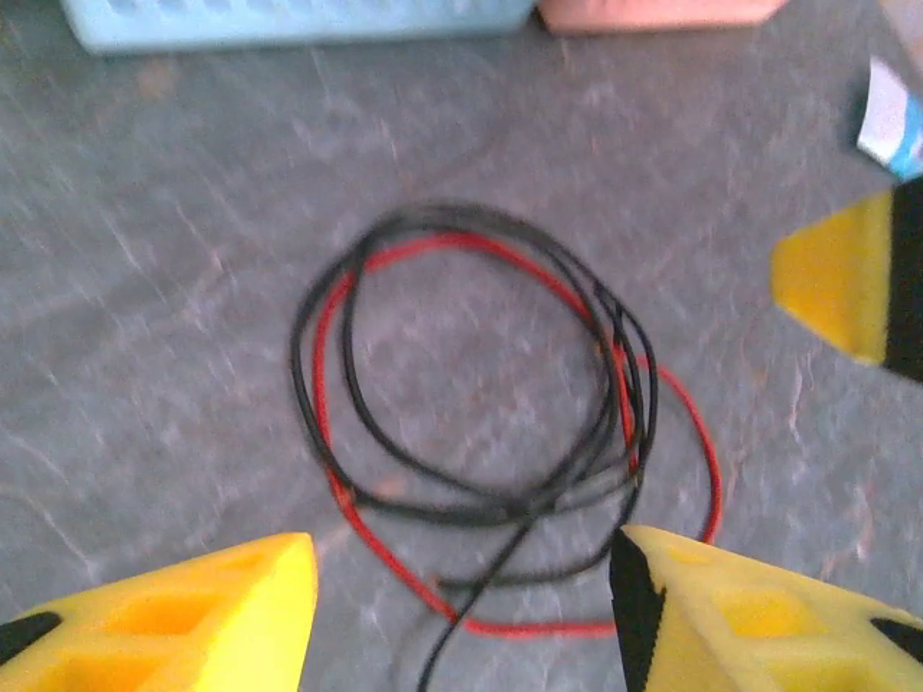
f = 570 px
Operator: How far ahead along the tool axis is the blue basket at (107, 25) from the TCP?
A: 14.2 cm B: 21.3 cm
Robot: A: 14.2 cm
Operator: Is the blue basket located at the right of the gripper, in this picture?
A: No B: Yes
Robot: A: No
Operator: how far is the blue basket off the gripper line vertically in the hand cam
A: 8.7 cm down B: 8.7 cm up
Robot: B: 8.7 cm up
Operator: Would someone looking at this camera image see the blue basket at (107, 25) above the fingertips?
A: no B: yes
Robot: B: yes
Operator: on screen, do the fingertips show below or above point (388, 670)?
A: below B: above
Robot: B: above
